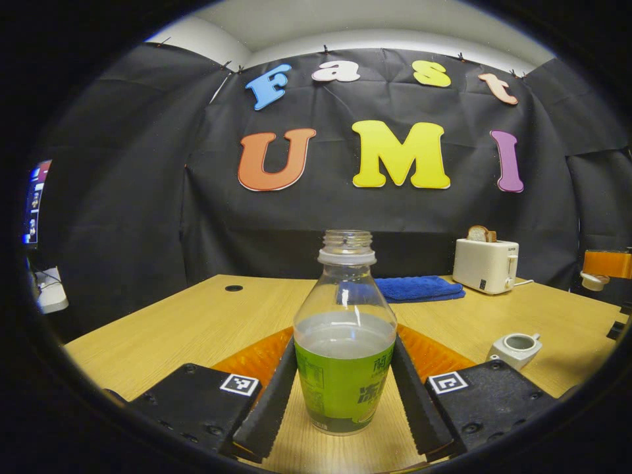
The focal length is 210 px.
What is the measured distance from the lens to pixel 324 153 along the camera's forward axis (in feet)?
2.136

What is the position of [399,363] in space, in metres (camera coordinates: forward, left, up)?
(0.089, -0.043, -0.079)

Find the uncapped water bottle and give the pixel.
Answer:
[344,368]

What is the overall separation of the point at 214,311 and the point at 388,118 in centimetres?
82.7

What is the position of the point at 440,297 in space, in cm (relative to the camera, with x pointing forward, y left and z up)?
(40.3, -28.2, -15.8)

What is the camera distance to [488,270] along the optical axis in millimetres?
395

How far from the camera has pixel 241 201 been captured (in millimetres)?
695

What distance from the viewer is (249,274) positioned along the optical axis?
27.63 inches

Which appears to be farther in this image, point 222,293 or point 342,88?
point 342,88

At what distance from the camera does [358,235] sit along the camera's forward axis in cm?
10.6

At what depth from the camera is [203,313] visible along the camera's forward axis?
0.364 meters

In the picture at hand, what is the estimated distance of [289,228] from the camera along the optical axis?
65.8cm

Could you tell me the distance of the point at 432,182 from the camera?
59.0cm

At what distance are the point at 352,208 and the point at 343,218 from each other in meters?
0.046

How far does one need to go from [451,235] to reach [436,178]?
0.223 meters

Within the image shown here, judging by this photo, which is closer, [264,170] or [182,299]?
[182,299]

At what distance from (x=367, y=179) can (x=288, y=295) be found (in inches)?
17.63

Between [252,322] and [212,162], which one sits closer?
[252,322]

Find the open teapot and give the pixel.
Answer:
[515,349]
